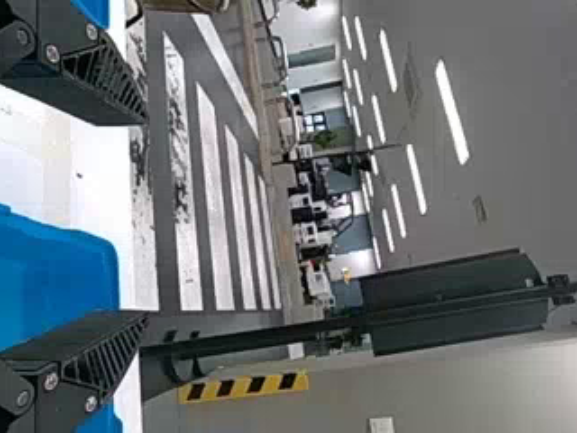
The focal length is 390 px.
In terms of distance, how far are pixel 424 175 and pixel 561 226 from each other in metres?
3.506

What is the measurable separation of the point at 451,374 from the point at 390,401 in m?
0.370

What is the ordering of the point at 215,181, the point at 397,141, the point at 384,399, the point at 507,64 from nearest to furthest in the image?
the point at 384,399 < the point at 507,64 < the point at 215,181 < the point at 397,141

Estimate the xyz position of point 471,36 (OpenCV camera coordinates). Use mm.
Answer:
(1752, -1723, 3731)

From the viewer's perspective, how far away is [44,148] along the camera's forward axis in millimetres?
495

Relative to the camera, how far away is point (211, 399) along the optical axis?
2.318 meters

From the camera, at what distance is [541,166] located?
9.638 feet

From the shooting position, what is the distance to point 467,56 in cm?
389.7

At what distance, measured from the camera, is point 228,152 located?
4690 millimetres

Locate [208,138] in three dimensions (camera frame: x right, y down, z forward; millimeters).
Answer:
(-818, -800, 3976)

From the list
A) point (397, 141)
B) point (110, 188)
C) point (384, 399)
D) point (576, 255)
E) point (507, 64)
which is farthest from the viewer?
point (397, 141)

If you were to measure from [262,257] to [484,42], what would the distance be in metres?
3.805

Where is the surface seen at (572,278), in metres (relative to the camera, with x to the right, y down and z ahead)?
(2.017, 0.442, 2.777)

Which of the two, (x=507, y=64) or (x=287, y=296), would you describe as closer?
(x=507, y=64)

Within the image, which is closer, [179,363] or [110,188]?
[110,188]

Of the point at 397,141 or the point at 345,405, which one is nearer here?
the point at 345,405

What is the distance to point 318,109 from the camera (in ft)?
24.372

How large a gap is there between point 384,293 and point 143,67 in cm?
220.9

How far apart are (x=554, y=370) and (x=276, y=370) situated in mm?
1538

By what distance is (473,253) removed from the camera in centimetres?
469.2

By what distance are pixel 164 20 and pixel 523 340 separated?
3.536 metres

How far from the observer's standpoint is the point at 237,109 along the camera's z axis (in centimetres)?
570.9

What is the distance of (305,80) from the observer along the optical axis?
24.428 feet
